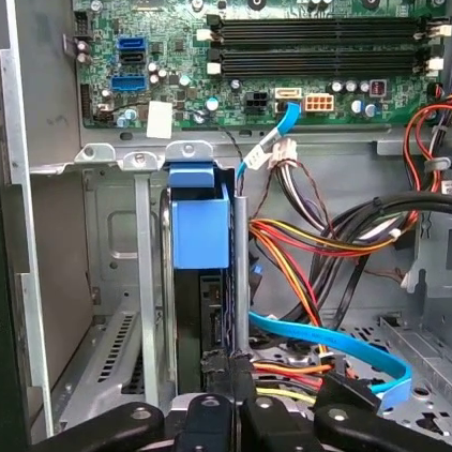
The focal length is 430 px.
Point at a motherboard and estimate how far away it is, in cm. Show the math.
Position in the image: (223, 39)
Edges: (75, 43), (442, 43)
Size in the image = 442 - 75 = 367 px
True size ≈ 23.7 cm
Distance from the camera = focal length · true size / size in the image = 430 · 23.7 / 367 = 27.8 cm
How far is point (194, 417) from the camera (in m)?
0.104
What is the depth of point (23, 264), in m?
0.153
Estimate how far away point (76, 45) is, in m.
0.280
